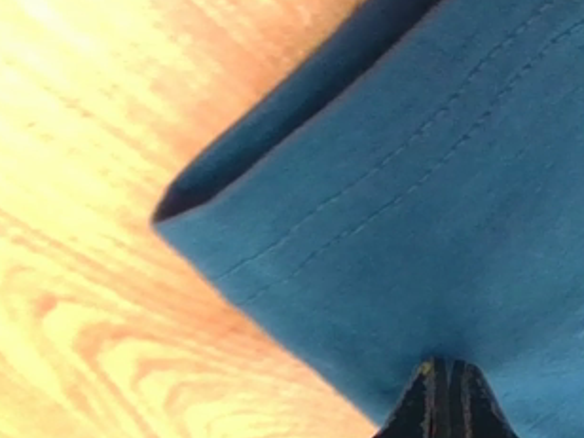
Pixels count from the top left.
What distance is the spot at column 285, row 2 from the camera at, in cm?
13.5
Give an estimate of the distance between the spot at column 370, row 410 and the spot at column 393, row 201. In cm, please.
4.4
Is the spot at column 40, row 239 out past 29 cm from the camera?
No
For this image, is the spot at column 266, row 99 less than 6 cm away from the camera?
No
